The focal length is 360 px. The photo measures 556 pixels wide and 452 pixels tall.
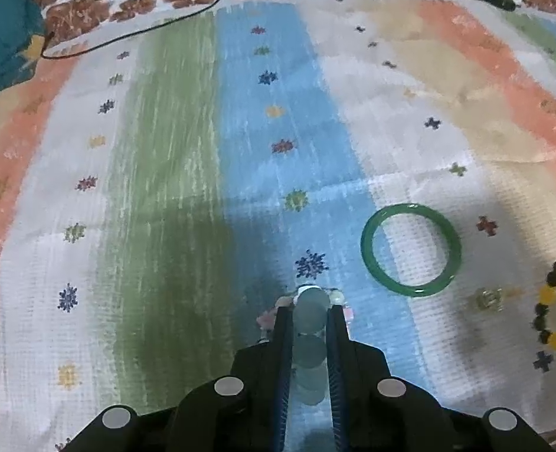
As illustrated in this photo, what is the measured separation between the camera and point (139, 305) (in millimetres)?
238

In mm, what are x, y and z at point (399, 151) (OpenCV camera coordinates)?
(106, -65, 299)

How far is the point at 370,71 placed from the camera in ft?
1.22

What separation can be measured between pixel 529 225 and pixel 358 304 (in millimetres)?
164

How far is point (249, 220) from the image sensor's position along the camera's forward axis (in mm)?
276

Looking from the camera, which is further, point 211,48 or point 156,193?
point 211,48

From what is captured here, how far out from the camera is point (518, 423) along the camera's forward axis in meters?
0.06

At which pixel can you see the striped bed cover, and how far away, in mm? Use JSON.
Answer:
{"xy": [183, 171], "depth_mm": 308}

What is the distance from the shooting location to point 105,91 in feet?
1.28

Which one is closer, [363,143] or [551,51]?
[363,143]

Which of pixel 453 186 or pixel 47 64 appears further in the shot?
pixel 47 64

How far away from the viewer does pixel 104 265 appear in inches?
10.12

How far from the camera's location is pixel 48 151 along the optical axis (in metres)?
0.34

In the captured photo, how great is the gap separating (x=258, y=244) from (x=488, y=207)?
7.38 inches

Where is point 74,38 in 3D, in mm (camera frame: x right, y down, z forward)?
(-372, -333, 511)

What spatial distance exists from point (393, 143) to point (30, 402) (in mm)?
366

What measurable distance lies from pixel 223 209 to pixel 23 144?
11.41 inches

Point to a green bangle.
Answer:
(412, 249)

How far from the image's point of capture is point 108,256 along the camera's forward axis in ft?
0.86
